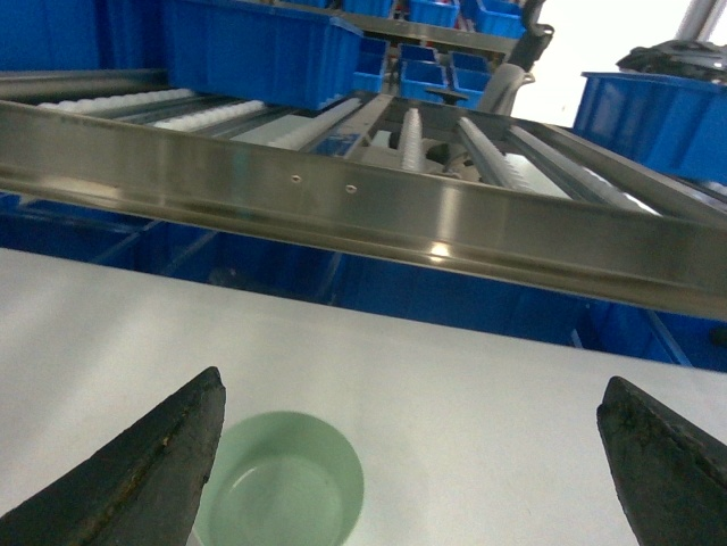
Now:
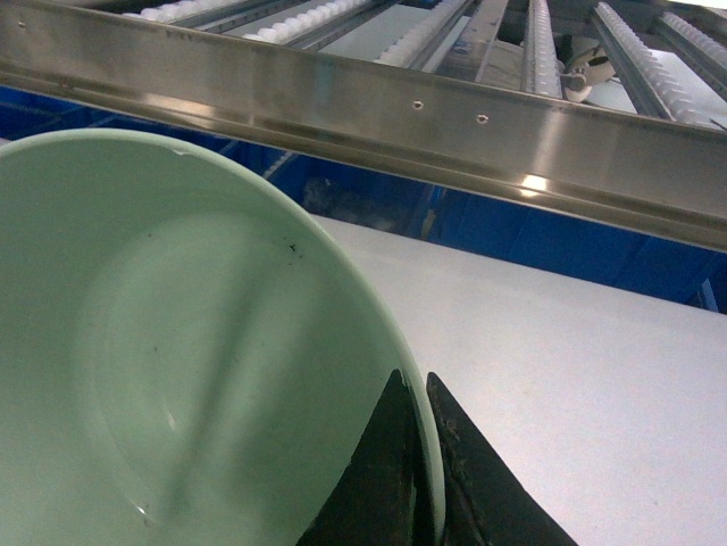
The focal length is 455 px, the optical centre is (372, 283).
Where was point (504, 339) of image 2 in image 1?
[390, 382]
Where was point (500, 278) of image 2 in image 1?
[387, 331]
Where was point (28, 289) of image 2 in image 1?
out of view
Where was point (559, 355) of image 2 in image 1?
[440, 393]
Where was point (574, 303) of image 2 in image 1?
[452, 349]
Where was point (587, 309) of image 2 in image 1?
[464, 353]
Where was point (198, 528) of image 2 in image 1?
hidden
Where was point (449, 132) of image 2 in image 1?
[327, 202]
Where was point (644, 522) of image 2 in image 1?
[518, 530]
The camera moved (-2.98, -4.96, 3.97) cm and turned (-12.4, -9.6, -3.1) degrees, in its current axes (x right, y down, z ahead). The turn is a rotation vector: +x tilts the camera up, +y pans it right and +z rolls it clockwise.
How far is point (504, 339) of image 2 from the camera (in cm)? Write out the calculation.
Match in image 1: (390, 382)
Lens distortion: small
Without the rotation = (390, 382) rotated by (12.4, 9.6, 3.1) degrees = (464, 286)
Parallax in y = 286 - 339 = -53 px
Pixels from centre = 286 - 283 = 3 px
Depth = (focal length · move down - pixels from centre · move ahead) / parallax = (455 · (-4.96) - 3 · 3.97) / (-53) = (-2256.8 - 11.91) / (-53) = -2268.71 / (-53) = 42.8 cm
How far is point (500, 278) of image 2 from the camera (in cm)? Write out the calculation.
Match in image 1: (387, 331)
Lens distortion: small
Without the rotation = (387, 331) rotated by (12.4, 9.6, 3.1) degrees = (465, 235)
Parallax in y = 235 - 278 = -43 px
Pixels from centre = 235 - 283 = -48 px
Depth = (focal length · move down - pixels from centre · move ahead) / parallax = (455 · (-4.96) - (-48) · 3.97) / (-43) = (-2256.8 - (-190.56)) / (-43) = -2066.24 / (-43) = 48.1 cm
